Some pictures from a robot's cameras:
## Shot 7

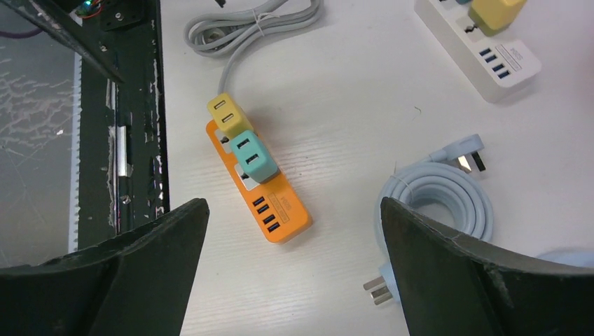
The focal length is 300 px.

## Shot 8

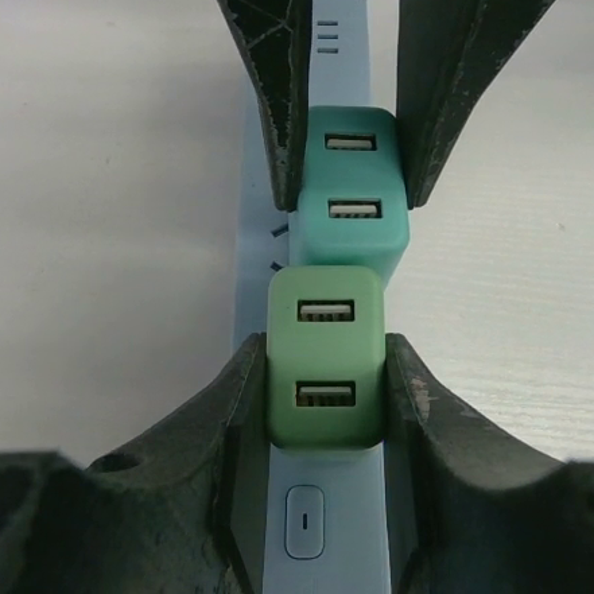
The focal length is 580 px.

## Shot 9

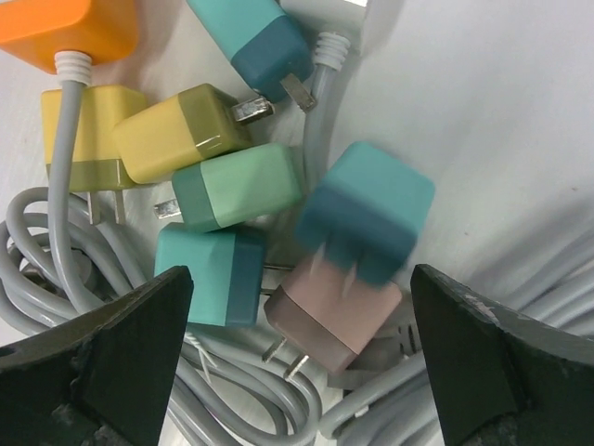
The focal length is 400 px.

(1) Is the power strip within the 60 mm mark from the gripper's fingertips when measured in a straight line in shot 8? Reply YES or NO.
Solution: YES
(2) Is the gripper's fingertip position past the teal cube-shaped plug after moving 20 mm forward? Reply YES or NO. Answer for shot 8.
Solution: YES
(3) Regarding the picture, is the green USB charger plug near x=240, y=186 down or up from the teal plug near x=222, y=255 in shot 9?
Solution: up
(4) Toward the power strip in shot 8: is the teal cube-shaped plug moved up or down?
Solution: down
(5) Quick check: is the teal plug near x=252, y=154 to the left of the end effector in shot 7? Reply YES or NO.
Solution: YES
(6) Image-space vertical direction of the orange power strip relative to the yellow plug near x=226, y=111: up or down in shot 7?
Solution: down
